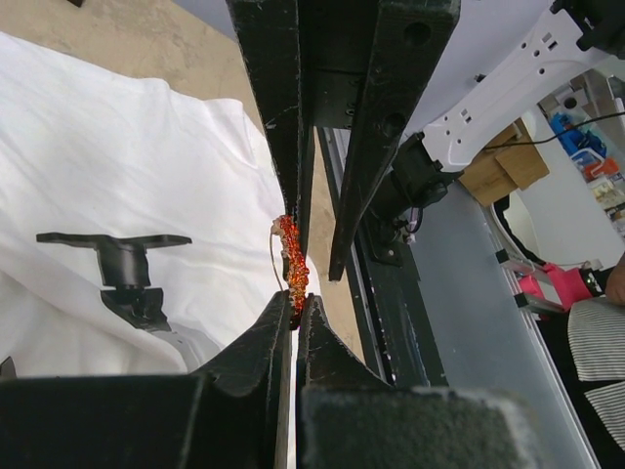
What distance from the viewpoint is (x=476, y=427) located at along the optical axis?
3.1 cm

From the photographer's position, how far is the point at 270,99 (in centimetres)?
13.4

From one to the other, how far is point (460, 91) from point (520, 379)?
58.2 cm

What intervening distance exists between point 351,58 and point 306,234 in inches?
2.94

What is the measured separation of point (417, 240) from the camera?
2.192 ft

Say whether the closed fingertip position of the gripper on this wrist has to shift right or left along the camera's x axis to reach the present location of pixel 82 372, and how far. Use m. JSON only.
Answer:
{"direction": "left", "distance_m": 0.145}

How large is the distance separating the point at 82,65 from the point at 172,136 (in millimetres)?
100

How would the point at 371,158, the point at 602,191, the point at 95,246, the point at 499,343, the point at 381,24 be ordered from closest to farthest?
1. the point at 381,24
2. the point at 371,158
3. the point at 95,246
4. the point at 499,343
5. the point at 602,191

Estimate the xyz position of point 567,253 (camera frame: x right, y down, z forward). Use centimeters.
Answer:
(125.0, 8.0, 189.1)

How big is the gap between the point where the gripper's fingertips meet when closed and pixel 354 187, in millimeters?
50

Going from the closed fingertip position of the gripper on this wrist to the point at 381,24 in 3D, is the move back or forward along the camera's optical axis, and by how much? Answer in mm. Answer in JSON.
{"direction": "back", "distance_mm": 40}

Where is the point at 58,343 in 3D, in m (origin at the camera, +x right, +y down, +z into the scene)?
(-0.168, 0.068, 0.242)

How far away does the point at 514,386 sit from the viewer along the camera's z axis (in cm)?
65.5

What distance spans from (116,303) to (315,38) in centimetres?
22.5

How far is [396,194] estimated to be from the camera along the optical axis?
55.8 centimetres

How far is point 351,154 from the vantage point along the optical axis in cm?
14.6

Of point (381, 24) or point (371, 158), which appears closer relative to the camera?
point (381, 24)

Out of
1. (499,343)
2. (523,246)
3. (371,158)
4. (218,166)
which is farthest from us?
(523,246)

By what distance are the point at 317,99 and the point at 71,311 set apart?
0.673 ft

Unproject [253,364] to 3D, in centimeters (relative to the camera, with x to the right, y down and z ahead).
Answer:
(-1.4, 2.7, 7.9)

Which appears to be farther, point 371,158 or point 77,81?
point 77,81

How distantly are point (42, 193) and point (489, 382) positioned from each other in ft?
2.080

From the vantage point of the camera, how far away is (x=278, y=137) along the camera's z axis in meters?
0.144

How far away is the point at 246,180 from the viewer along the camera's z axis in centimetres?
44.4

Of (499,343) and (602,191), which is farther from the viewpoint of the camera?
(602,191)

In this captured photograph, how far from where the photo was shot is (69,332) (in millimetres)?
249

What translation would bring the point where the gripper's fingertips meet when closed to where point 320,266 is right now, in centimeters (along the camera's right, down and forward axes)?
(1.0, 1.1, 32.0)
